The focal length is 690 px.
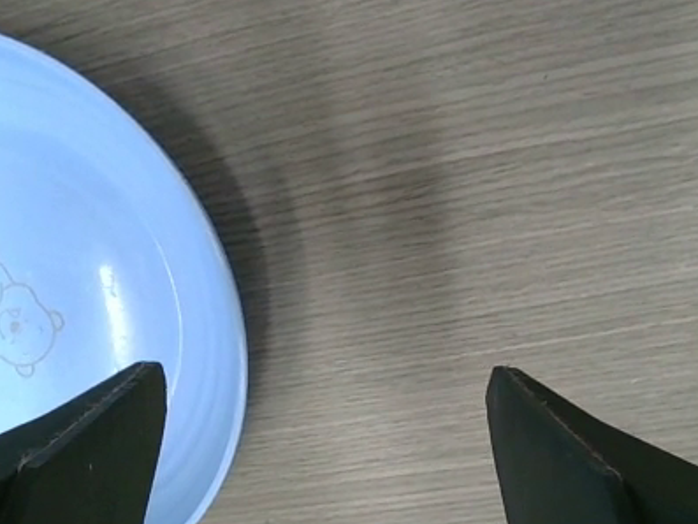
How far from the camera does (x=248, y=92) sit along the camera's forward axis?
221mm

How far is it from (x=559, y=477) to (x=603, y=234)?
129mm

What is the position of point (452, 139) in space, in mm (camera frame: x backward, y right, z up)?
(-216, 32, 38)

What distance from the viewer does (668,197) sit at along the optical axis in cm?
21.2

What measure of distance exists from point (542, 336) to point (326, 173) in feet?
0.289

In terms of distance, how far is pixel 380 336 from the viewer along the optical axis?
231 millimetres

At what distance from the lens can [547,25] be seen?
207mm

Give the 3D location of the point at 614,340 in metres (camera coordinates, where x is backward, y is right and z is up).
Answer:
(-0.222, 0.085, -0.025)

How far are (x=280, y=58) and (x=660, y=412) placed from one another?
0.549 feet

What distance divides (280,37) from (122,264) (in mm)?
91

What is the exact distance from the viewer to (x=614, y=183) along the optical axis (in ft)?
0.699

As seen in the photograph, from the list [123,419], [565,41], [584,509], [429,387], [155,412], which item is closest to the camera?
[584,509]

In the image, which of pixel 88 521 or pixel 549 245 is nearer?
pixel 88 521

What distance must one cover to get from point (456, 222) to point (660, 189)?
6.2 cm

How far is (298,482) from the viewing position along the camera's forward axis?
0.804ft

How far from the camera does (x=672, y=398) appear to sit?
0.224 meters

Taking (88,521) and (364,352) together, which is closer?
(88,521)

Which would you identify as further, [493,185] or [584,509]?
[493,185]

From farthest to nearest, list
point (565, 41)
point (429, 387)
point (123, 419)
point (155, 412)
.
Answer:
point (429, 387)
point (565, 41)
point (155, 412)
point (123, 419)

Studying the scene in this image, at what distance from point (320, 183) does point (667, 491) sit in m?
0.160

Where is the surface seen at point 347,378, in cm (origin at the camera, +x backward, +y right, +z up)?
(-23.5, -0.1, -4.0)

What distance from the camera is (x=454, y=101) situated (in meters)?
0.214

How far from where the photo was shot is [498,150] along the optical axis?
0.215 meters
